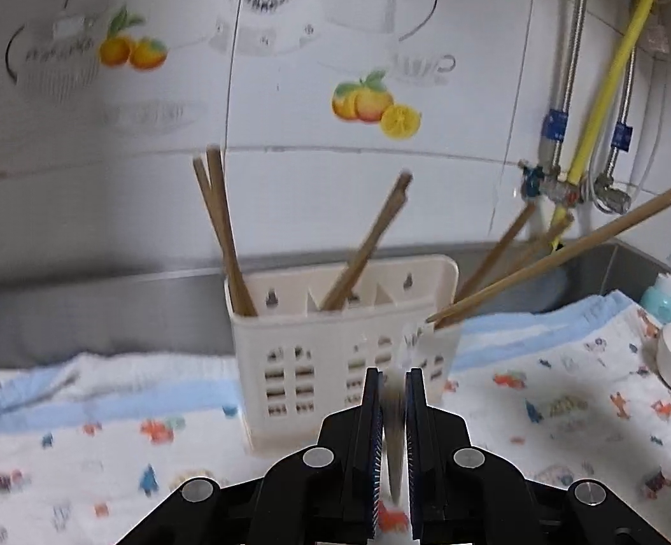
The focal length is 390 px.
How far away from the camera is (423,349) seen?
31.1 cm

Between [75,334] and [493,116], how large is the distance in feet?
1.704

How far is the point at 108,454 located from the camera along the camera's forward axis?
27.9 centimetres

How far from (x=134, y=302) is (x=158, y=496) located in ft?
0.586

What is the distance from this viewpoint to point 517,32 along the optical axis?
14.44 inches

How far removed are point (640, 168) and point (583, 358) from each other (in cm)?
37.4

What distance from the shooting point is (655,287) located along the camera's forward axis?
455mm

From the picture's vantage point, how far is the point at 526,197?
483 millimetres

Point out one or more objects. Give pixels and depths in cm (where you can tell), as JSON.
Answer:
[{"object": "patterned cloth", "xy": [75, 468]}, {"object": "long chopstick", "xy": [584, 246]}, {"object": "cream utensil holder", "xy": [330, 360], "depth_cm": 27.9}]

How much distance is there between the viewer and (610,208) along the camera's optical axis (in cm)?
46.4

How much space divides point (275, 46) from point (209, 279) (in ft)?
0.732

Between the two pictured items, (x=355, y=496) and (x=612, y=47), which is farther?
(x=612, y=47)

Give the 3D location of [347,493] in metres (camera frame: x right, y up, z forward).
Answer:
(0.001, -0.044, 0.070)

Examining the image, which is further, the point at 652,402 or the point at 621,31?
the point at 621,31

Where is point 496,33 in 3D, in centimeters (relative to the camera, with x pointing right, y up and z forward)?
(17.3, 27.8, 36.2)

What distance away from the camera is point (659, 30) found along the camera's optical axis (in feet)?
1.213

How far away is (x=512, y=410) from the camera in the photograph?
0.362 meters

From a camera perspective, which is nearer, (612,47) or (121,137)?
(121,137)
